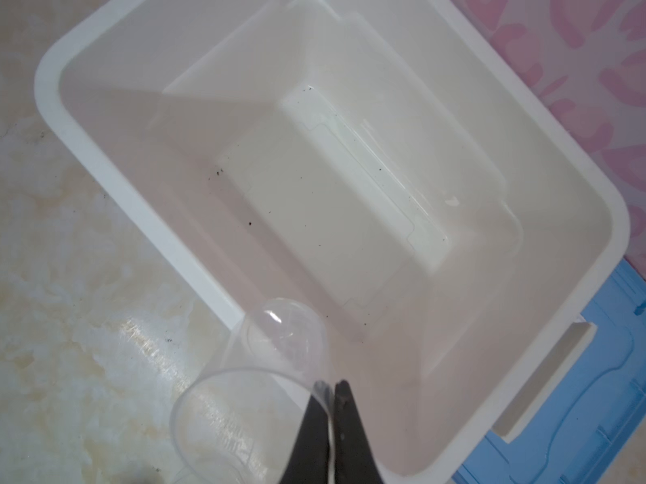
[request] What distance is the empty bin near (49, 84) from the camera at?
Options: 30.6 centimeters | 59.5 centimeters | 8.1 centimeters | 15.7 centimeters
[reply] 15.7 centimeters
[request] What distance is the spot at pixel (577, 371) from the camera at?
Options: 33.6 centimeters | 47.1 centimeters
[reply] 33.6 centimeters
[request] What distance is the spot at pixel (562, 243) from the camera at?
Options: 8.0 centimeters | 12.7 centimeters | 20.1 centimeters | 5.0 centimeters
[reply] 20.1 centimeters
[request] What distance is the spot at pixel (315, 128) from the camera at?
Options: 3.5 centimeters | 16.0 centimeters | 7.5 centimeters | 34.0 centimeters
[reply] 34.0 centimeters
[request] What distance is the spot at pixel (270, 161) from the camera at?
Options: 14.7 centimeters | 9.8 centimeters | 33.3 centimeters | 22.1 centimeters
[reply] 33.3 centimeters
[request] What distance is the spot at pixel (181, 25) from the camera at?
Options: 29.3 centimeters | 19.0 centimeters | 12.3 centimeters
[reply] 19.0 centimeters
